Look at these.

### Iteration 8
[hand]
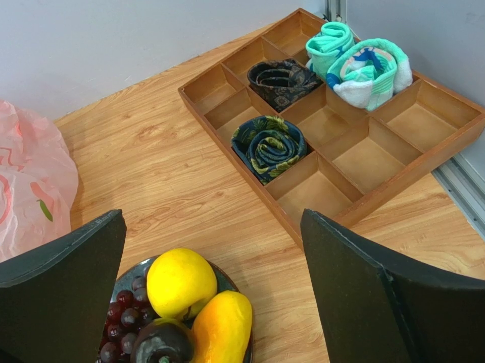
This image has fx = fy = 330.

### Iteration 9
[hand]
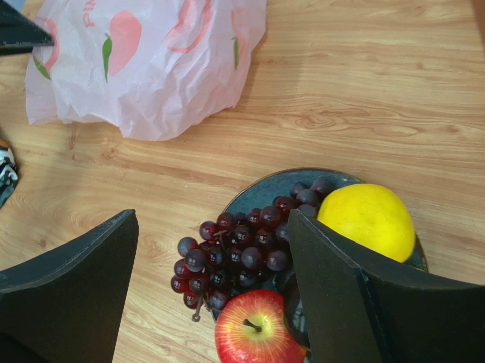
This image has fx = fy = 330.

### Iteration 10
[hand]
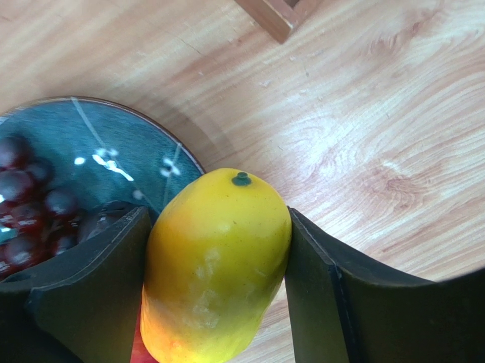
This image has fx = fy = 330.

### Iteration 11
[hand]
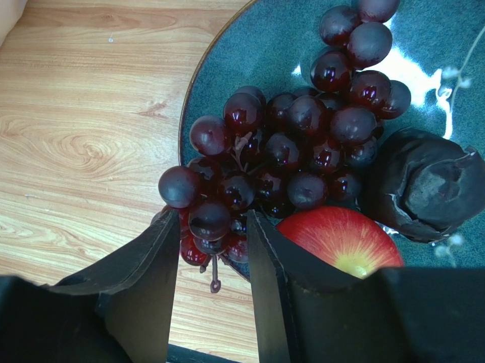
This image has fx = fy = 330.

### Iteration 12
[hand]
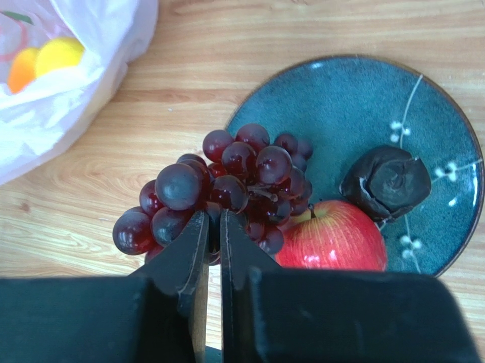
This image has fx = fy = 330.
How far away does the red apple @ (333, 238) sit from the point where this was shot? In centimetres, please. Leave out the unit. 22.4
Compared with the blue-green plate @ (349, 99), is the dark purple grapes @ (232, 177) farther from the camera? no
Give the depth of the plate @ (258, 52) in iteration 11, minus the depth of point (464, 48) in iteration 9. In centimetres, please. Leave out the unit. -17.4
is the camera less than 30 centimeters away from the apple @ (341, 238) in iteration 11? yes
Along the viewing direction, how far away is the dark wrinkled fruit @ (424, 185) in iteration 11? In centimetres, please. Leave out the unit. 16.0
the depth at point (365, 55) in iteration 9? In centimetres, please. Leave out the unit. 40.3
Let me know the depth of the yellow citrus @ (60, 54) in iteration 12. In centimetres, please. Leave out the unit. 30.9
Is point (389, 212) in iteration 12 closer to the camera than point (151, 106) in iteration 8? yes
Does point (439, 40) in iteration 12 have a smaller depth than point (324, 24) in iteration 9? yes
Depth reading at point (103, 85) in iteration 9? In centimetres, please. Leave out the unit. 35.0
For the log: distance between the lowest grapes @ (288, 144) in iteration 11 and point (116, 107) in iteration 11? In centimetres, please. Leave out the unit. 14.5
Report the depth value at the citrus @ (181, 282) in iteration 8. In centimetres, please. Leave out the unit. 33.6
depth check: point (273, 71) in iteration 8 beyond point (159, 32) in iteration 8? no
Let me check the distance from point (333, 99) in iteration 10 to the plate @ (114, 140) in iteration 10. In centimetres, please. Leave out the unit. 15.2
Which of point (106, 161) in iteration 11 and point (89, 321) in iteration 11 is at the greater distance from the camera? point (106, 161) in iteration 11
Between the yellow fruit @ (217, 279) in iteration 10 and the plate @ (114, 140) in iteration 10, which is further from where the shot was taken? plate
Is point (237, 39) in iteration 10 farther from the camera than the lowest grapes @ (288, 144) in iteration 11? yes
